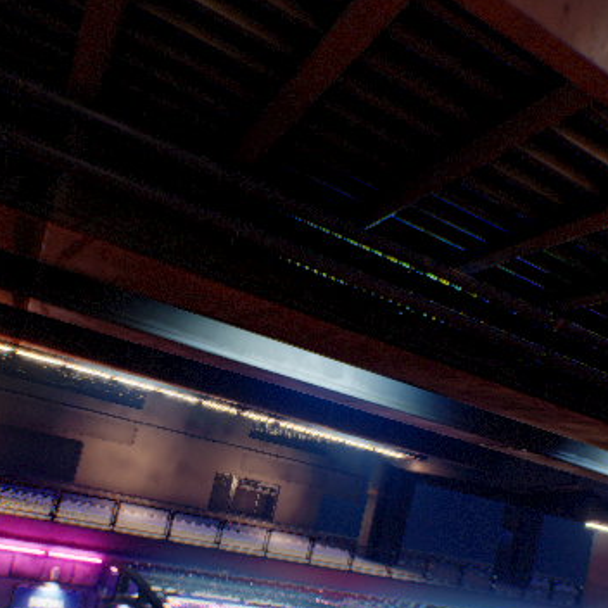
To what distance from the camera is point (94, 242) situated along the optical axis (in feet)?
20.4

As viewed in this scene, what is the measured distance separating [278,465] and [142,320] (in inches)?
1543

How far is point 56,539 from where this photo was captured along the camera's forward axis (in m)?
20.1

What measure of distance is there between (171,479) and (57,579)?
23234mm

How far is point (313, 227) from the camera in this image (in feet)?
24.4

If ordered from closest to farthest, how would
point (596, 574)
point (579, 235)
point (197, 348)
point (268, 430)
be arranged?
point (579, 235)
point (197, 348)
point (596, 574)
point (268, 430)

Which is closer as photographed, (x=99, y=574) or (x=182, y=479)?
(x=99, y=574)

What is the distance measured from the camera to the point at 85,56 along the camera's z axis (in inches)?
211

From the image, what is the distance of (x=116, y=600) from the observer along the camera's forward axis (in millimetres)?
17323

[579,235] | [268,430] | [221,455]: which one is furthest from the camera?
[268,430]

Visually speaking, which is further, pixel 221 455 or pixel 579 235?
pixel 221 455

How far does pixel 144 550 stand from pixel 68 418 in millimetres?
21507

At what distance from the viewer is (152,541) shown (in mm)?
21989

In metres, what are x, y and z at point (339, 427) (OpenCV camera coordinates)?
(1.60, 6.11, 26.44)

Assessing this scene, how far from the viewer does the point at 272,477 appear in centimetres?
4725

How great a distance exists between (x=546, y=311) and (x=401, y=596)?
2423 cm

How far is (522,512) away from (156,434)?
30.7 m

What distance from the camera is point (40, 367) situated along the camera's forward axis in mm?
39481

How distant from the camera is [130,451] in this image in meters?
41.6

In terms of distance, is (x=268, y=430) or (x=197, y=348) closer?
(x=197, y=348)

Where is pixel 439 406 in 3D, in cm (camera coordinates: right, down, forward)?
(355, 287, 1509)

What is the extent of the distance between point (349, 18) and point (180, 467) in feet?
141

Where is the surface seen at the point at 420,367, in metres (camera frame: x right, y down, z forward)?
(1.74, 1.04, 8.72)
